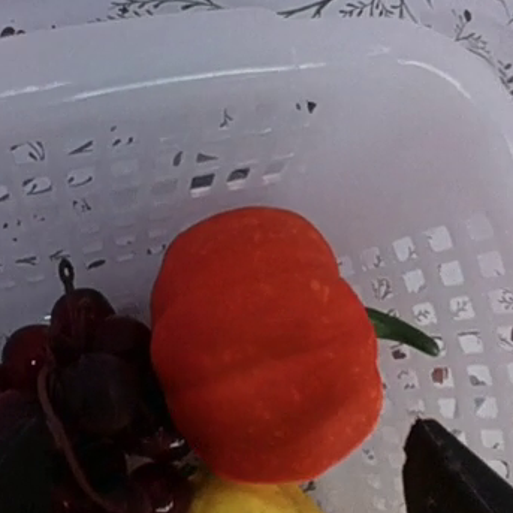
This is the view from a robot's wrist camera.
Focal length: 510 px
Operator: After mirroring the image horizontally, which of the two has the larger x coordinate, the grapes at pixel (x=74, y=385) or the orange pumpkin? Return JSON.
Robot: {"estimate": "the grapes"}
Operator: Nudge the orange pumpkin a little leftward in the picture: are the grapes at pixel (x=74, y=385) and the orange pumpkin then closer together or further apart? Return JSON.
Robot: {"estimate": "closer together"}
